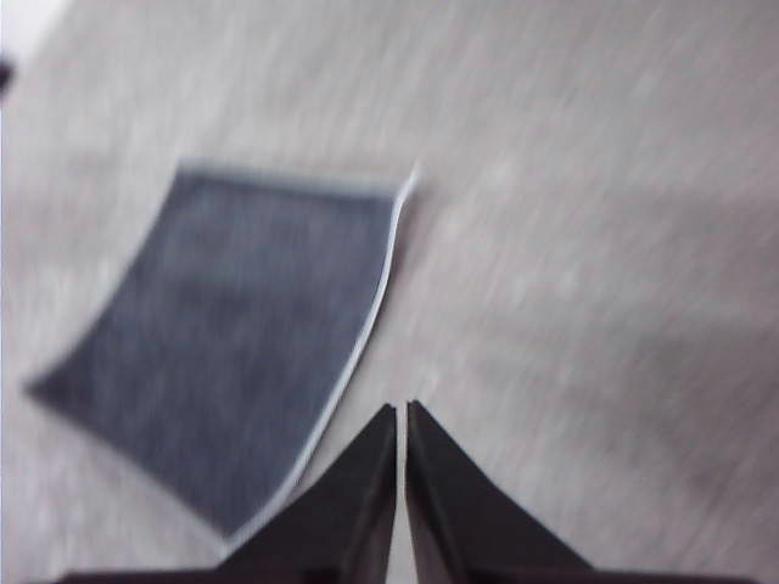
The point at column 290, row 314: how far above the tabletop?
roughly 0 millimeters
